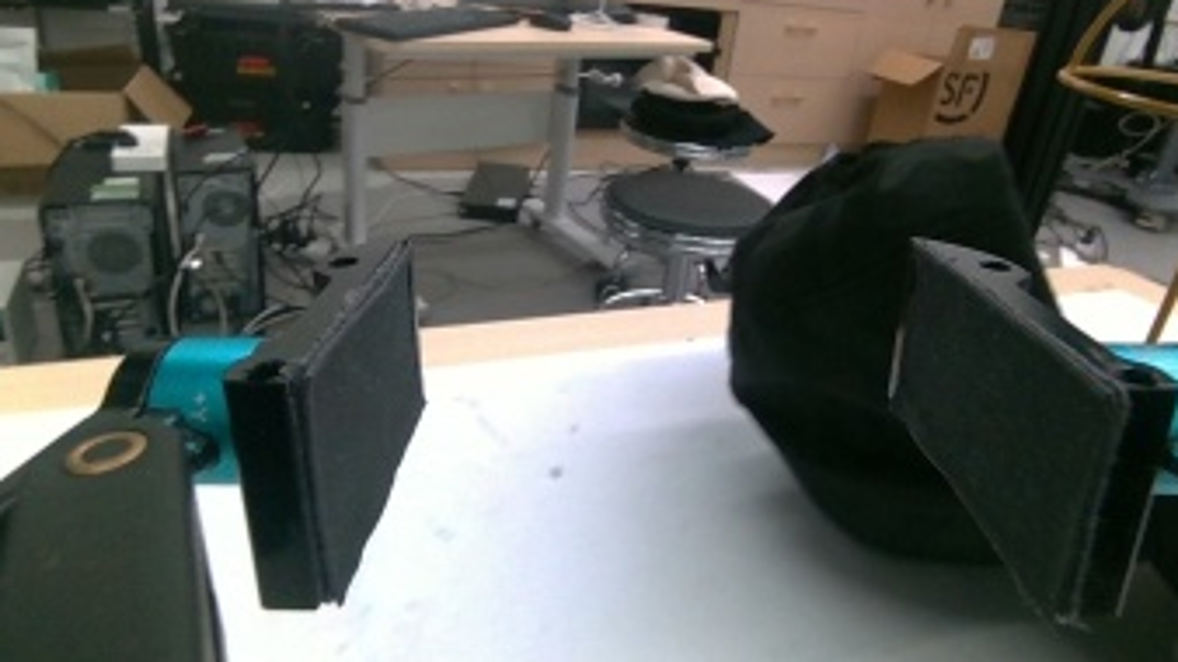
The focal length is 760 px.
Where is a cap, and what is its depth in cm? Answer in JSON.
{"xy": [855, 343], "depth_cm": 23.1}
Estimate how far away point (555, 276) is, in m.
2.001
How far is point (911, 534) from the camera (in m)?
0.264
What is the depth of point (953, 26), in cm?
316.4
